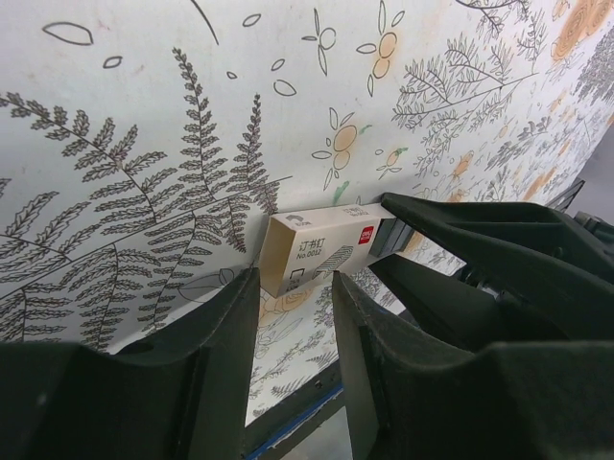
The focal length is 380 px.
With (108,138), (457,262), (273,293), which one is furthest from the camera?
(457,262)

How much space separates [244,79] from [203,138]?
20 millimetres

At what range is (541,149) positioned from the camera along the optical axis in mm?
360

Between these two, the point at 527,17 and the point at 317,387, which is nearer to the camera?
the point at 527,17

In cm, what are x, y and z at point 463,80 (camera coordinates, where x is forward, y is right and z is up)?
(18.7, 8.2, 7.7)

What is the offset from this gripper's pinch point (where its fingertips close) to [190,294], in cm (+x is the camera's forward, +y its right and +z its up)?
(-0.9, -3.9, -0.5)

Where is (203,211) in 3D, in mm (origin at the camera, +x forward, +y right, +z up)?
(123, -31, 7)

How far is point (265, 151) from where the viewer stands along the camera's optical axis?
4.97 inches

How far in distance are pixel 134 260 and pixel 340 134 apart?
0.087 meters

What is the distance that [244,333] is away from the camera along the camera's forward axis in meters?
0.110

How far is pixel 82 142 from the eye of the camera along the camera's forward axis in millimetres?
87

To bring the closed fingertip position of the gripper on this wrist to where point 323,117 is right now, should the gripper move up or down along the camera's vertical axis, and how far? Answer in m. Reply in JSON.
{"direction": "up", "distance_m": 0.060}

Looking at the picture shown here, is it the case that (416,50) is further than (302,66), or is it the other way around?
(416,50)

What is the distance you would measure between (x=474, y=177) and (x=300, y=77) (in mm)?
203

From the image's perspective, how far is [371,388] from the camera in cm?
7.2

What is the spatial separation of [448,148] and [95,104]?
19.0 centimetres

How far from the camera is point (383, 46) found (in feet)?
0.446

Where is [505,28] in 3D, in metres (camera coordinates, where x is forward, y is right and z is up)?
(0.187, 0.103, 0.103)

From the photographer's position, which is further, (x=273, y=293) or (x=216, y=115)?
(x=273, y=293)

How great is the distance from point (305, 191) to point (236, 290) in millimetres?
55

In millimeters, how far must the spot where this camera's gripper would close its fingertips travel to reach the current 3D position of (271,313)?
46

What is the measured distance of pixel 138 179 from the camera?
101 millimetres

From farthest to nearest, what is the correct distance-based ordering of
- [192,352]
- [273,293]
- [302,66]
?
1. [273,293]
2. [302,66]
3. [192,352]

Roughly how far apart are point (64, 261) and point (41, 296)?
12 mm

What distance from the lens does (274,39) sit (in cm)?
10.5

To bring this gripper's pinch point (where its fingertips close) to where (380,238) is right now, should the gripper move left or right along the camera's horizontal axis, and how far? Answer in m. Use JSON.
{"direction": "right", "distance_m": 0.041}

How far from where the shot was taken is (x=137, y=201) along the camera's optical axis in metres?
0.105
